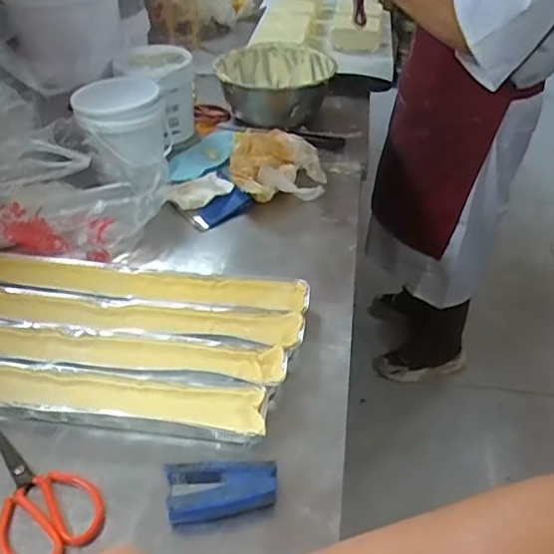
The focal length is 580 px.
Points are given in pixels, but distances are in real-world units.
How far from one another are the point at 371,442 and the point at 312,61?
97.2cm

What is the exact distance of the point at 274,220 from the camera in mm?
1073

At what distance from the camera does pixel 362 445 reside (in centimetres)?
152.6

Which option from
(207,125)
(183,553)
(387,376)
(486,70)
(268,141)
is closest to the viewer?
(183,553)

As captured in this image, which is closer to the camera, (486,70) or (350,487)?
(486,70)

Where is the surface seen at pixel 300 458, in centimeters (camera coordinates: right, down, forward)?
(2.7, 20.6, 65.8)

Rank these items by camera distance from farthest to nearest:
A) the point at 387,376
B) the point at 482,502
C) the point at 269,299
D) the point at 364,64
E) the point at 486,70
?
1. the point at 387,376
2. the point at 364,64
3. the point at 486,70
4. the point at 269,299
5. the point at 482,502

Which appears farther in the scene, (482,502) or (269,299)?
(269,299)

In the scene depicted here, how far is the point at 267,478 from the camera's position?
1.972 ft

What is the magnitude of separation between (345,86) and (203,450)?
3.454ft

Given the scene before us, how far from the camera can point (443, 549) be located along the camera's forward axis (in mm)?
305

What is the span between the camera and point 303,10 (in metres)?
1.744

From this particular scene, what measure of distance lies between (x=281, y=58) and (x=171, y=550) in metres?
1.155

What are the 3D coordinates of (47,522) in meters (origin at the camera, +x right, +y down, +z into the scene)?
(-0.235, 0.251, 0.595)

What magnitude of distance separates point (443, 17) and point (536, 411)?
43.03 inches

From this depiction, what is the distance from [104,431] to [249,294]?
28.6cm

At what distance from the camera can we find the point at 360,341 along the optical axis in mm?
1944

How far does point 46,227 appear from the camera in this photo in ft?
3.022

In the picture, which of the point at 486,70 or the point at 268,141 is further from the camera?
the point at 268,141

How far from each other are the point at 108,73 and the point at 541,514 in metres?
1.120

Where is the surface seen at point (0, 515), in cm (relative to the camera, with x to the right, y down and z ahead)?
(-28.4, 24.5, 59.7)

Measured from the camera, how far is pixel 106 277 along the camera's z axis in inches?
34.67

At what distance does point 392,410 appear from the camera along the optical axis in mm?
1619
